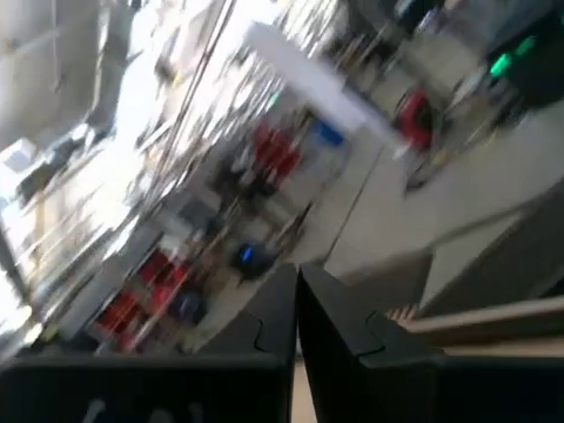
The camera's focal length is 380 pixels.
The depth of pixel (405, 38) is 10.5 ft.
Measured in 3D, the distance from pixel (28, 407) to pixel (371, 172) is 12.8 ft.
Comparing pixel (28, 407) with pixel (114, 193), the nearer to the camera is pixel (28, 407).
